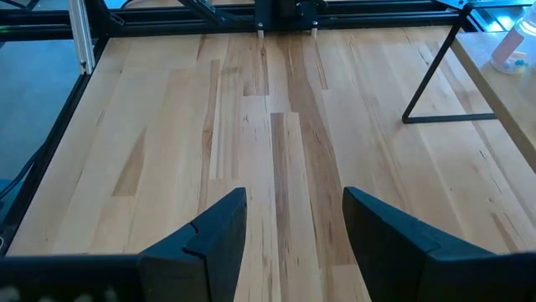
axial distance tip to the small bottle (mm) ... 173
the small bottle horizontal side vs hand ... right
